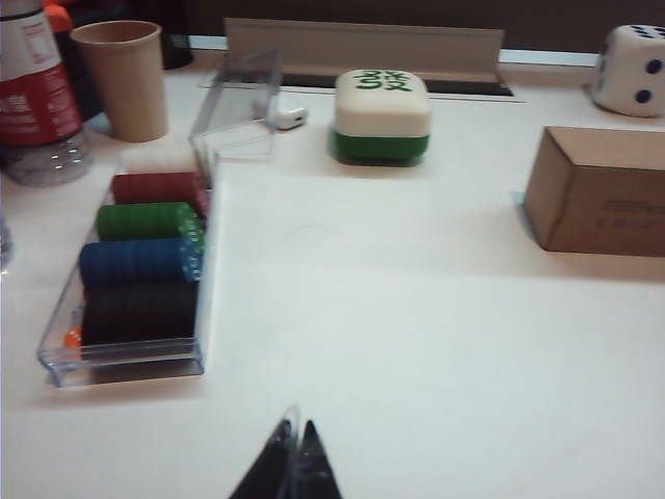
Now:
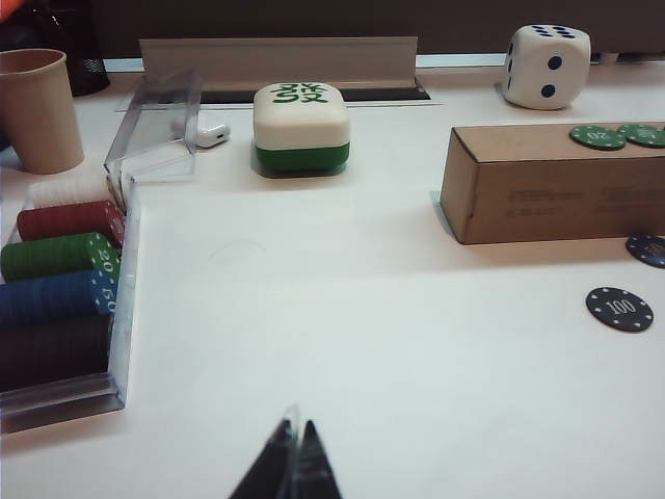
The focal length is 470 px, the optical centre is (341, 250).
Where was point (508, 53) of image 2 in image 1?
[601, 53]
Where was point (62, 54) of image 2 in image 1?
[157, 27]
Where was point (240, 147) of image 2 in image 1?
[318, 131]
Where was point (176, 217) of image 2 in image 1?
[254, 195]
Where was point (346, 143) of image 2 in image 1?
[426, 135]
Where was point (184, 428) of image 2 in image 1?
[259, 401]
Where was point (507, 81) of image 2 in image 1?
[597, 83]
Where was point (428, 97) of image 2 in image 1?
[511, 93]
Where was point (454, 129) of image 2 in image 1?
[547, 128]
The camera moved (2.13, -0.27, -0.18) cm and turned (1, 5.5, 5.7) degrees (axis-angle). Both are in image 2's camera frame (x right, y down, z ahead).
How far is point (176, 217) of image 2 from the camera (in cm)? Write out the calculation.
Match in image 1: (254, 195)
Lens distortion: small
Corrected for the turn = (254, 195) rotated by (-1, -5.5, -5.7) degrees = (202, 213)
Disparity in x = 202 - 176 = 26 px
Pixels from centre = 202 - 341 = -139 px
Depth = (focal length × move right - pixels from centre × move ahead) / disparity = (470 × 2.13 - (-139) × (-0.18)) / 26 = (1001.1 - 25.02) / 26 = 976.08 / 26 = 37.5 cm
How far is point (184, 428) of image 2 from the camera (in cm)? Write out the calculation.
Match in image 1: (259, 401)
Lens distortion: small
Corrected for the turn = (259, 401) rotated by (-1, -5.5, -5.7) degrees = (227, 423)
Disparity in x = 227 - 184 = 43 px
Pixels from centre = 227 - 341 = -114 px
Depth = (focal length × move right - pixels from centre × move ahead) / disparity = (470 × 2.13 - (-114) × (-0.18)) / 43 = (1001.1 - 20.52) / 43 = 980.58 / 43 = 22.8 cm
